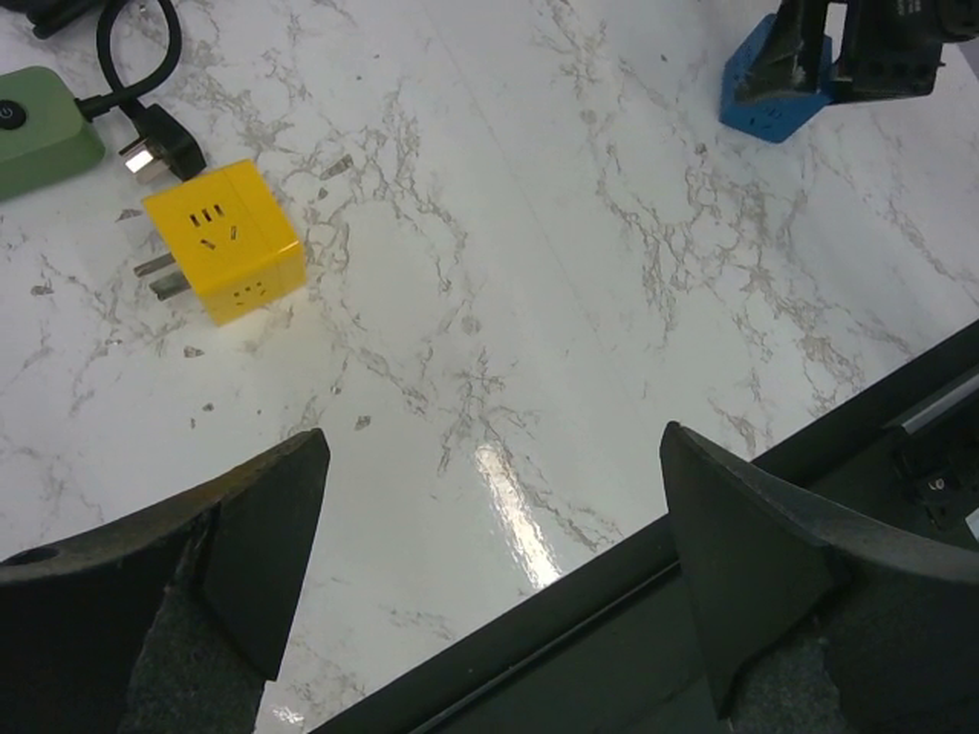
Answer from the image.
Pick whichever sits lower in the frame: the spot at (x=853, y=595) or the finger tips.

The spot at (x=853, y=595).

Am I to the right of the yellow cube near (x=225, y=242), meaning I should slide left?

Yes.

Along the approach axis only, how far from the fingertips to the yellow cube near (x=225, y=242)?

Approximately 161 mm.

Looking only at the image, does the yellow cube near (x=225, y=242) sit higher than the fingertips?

Yes.

